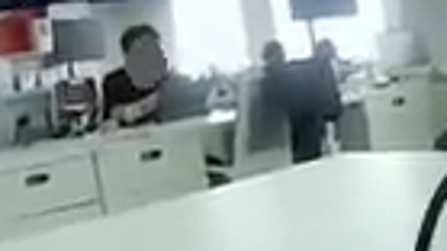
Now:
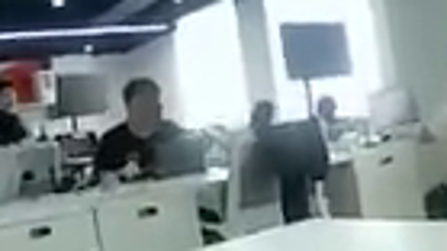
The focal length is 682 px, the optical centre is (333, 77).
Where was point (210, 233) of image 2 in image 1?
[216, 175]
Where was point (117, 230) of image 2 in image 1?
[118, 174]
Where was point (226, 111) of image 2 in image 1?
[227, 54]
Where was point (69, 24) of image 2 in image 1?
out of view
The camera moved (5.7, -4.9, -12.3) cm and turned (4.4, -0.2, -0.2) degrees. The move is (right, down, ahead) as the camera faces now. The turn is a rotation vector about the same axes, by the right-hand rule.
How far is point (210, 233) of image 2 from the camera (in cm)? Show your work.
Same point in image 1: (216, 175)
Lens distortion: too large to triangulate
Depth by eye ~ 256.4 cm
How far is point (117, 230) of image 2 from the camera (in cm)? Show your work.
Same point in image 1: (118, 174)
Lens distortion: too large to triangulate
Depth by eye ~ 223.0 cm
